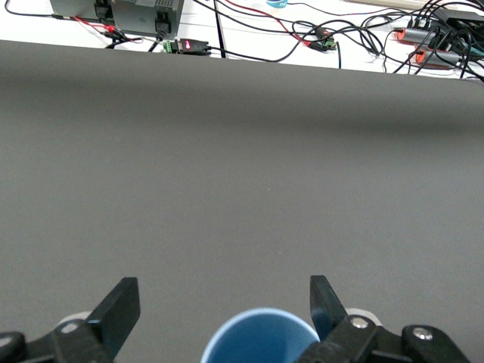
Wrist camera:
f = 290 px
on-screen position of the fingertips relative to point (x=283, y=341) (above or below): above
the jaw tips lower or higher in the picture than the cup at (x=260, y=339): higher
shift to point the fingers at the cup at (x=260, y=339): right: 20 millimetres; down: 36 millimetres
